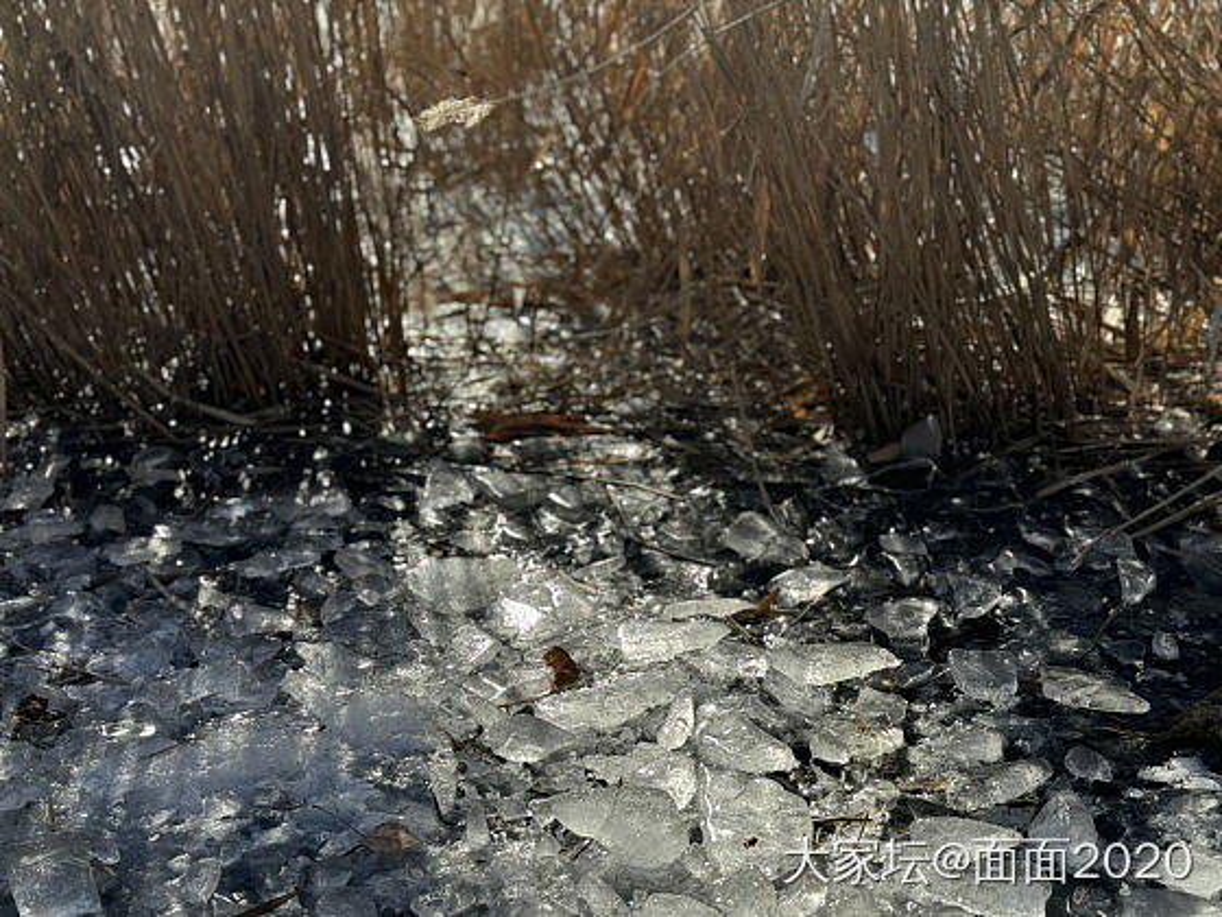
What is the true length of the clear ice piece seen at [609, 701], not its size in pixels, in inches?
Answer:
Approx. 5.9 inches
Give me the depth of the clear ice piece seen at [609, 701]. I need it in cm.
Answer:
Approx. 230.6 centimeters
